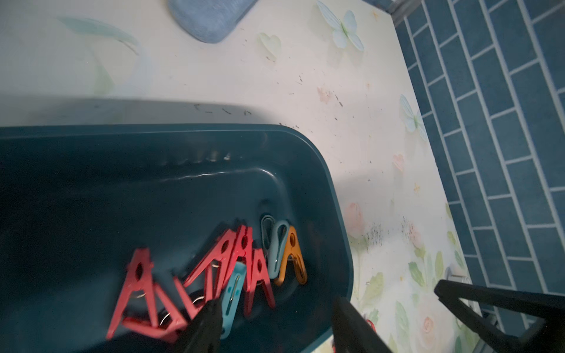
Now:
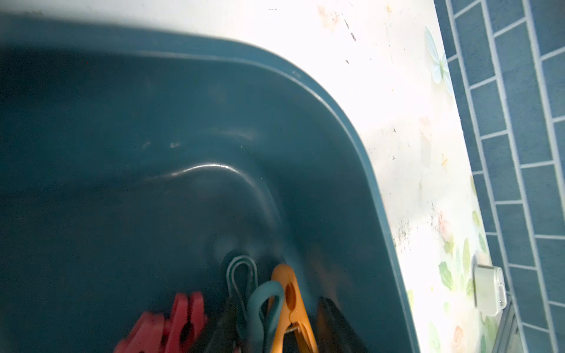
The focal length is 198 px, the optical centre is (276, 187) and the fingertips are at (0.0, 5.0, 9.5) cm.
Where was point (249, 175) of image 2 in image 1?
[276, 177]
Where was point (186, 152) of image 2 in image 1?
[248, 159]
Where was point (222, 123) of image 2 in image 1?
[264, 151]
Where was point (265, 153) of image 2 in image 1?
[284, 167]
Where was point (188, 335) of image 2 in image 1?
[241, 239]
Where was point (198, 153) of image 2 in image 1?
[252, 160]
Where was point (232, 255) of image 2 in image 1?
[264, 214]
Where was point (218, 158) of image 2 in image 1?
[262, 166]
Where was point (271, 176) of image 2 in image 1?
[286, 179]
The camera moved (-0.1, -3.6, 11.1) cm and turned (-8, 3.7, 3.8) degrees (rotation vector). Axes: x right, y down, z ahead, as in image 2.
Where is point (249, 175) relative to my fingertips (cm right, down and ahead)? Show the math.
Match in image 1: (276, 177)
Lens distortion: small
Corrected for the turn = (276, 177) rotated by (8, -3.7, -3.8) degrees = (261, 149)
Parallax in y = 149 - 175 = -26 px
Pixels from centre = 149 - 187 = -38 px
Depth = (focal length · move down - pixels from centre · move ahead) / parallax = (198 · (-3.6) - (-38) · 11.1) / (-26) = (-712.8 - (-421.8)) / (-26) = -291 / (-26) = 11.2 cm
Right of the camera = (x - centre x) · depth / focal length = (249 - 276) · 11.2 / 198 = -1.5 cm
Down from the camera = (y - centre y) · depth / focal length = (175 - 187) · 11.2 / 198 = -0.7 cm
From the fingertips = (right, down, depth) - fingertips = (-1.5, -0.7, 11.2) - (0.0, 5.0, 9.5) = (-1.5, -5.7, 1.7) cm
Would closing now pinch that exact spot? no
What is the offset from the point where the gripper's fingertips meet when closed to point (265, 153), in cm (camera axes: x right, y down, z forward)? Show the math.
Match in image 1: (284, 167)
Lens distortion: small, but non-square pixels can throw off triangulation
Depth ≈ 9.8 cm
Right of the camera = (x - centre x) · depth / focal length = (265 - 276) · 9.8 / 198 = -0.5 cm
Down from the camera = (y - centre y) · depth / focal length = (153 - 187) · 9.8 / 198 = -1.7 cm
From the fingertips = (right, down, depth) - fingertips = (-0.5, -1.7, 9.8) - (0.0, 5.0, 9.5) = (-0.5, -6.7, 0.3) cm
Would closing now pinch that exact spot? no
